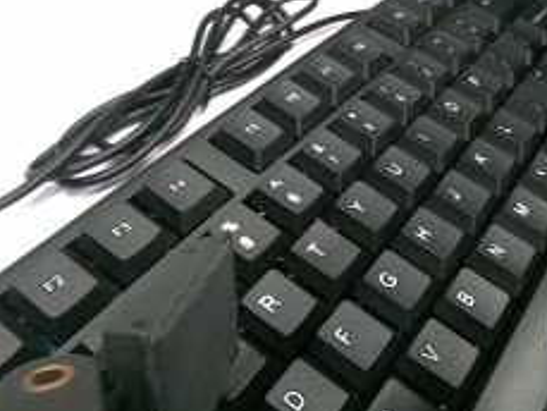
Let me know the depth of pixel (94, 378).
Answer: Close to 6.4 centimeters.
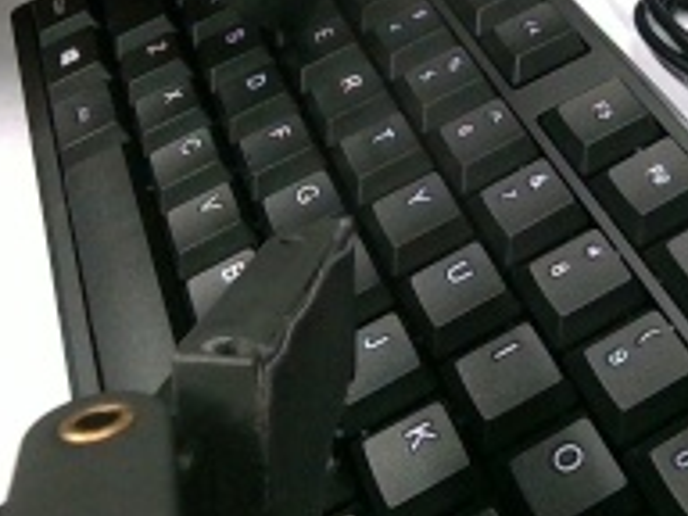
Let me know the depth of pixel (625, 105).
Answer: Close to 14.4 centimeters.
